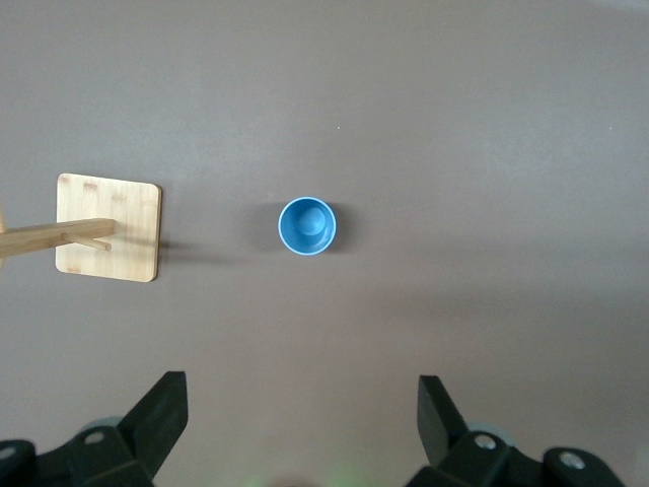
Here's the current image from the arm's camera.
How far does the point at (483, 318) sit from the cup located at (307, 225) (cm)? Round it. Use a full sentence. Taking depth into account, the cup located at (307, 225) and the point at (483, 318) are 33 centimeters apart.
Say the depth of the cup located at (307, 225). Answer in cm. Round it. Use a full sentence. The distance from the camera to the cup located at (307, 225) is 63 centimeters.
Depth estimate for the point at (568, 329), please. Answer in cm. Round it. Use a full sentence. From where the picture was taken, the point at (568, 329) is about 66 centimeters away.
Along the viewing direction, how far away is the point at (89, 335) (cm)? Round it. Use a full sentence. The distance between the lens and the point at (89, 335) is 66 centimeters.
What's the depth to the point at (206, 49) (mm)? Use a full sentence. From where the picture was taken, the point at (206, 49) is about 600 millimeters away.
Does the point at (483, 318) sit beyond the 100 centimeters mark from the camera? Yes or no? No
